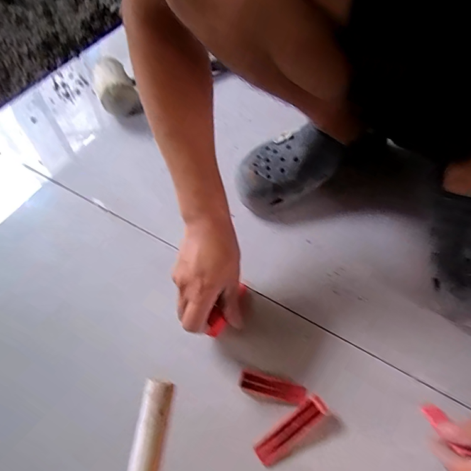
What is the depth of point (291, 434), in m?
0.387
